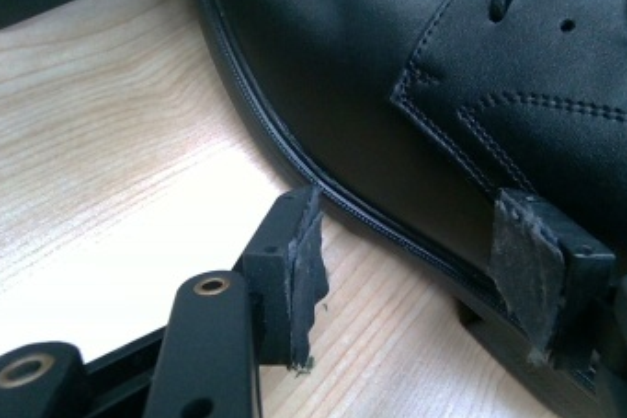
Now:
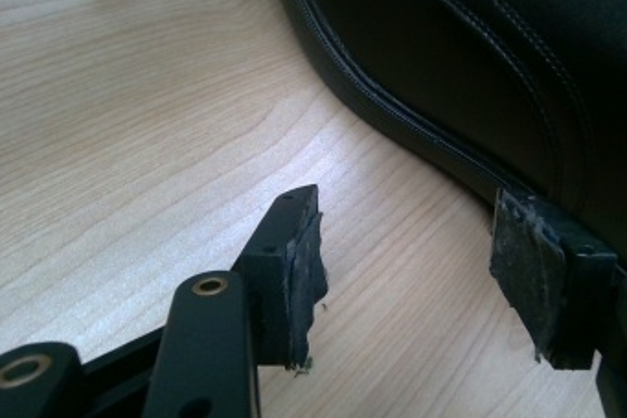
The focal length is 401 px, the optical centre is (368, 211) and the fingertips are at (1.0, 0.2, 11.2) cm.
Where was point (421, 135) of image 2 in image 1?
[385, 233]
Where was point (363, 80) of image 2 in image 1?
[317, 174]
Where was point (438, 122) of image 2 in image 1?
[402, 222]
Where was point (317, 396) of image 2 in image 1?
out of view
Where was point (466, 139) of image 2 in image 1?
[431, 242]
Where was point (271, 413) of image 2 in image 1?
out of view
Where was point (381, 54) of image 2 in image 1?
[336, 150]
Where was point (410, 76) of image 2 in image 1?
[370, 176]
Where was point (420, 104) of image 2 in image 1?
[381, 203]
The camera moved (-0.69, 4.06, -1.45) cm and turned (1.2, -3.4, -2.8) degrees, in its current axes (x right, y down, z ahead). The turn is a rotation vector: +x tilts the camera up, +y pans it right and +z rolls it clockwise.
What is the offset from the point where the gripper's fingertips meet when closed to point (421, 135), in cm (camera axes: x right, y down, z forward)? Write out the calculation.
Match in image 1: (385, 233)
Lens distortion: small
Without the rotation = (385, 233) rotated by (-1.2, 3.4, 2.8) degrees = (408, 243)
Disparity in y = 243 - 135 = 108 px
Pixels from centre = 243 - 211 = 32 px
Depth = (focal length × move down - pixels from centre × move ahead) / disparity = (401 × 4.06 - 32 × (-1.45)) / 108 = (1628.06 - (-46.4)) / 108 = 1674.46 / 108 = 15.5 cm
Right of the camera = (x - centre x) × depth / focal length = (421 - 368) × 15.5 / 401 = 2.0 cm
Down from the camera = (y - centre y) × depth / focal length = (135 - 211) × 15.5 / 401 = -2.9 cm
From the fingertips = (right, down, depth) - fingertips = (2.0, -2.9, 15.5) - (1.0, 0.2, 11.2) = (1.0, -3.1, 4.3) cm
If I closed now, would that point be between the fingertips? no
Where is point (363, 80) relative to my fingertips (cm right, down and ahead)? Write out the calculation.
Match in image 1: (317, 174)
Lens distortion: small
Without the rotation = (317, 174) rotated by (-1.2, 3.4, 2.8) degrees = (343, 181)
Disparity in y = 181 - 80 = 101 px
Pixels from centre = 181 - 211 = -30 px
Depth = (focal length × move down - pixels from centre × move ahead) / disparity = (401 × 4.06 - (-30) × (-1.45)) / 101 = (1628.06 - 43.5) / 101 = 1584.56 / 101 = 15.7 cm
Right of the camera = (x - centre x) × depth / focal length = (363 - 368) × 15.7 / 401 = -0.2 cm
Down from the camera = (y - centre y) × depth / focal length = (80 - 211) × 15.7 / 401 = -5.1 cm
From the fingertips = (right, down, depth) - fingertips = (-0.2, -5.1, 15.7) - (1.0, 0.2, 11.2) = (-1.2, -5.3, 4.5) cm
If I closed now, would that point be between the fingertips? no
